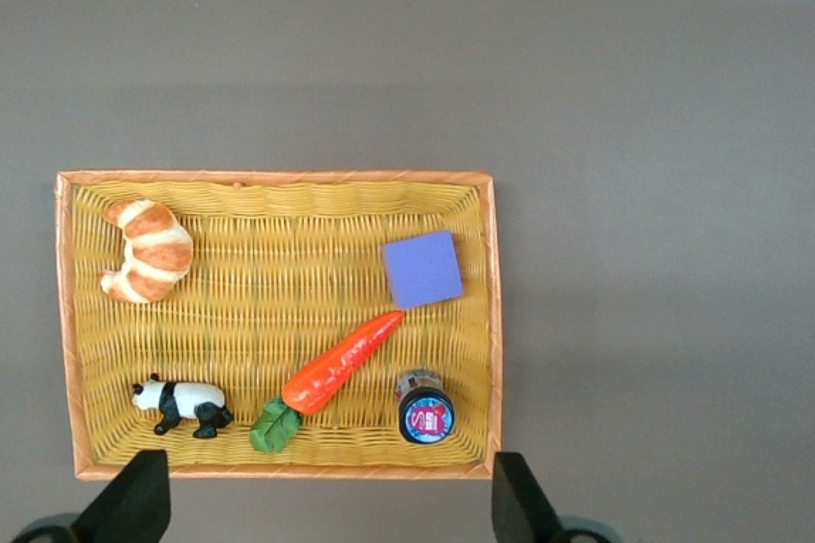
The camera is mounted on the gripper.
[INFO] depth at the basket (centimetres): 55.5
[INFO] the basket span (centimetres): 39.5
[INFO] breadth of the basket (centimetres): 27.6
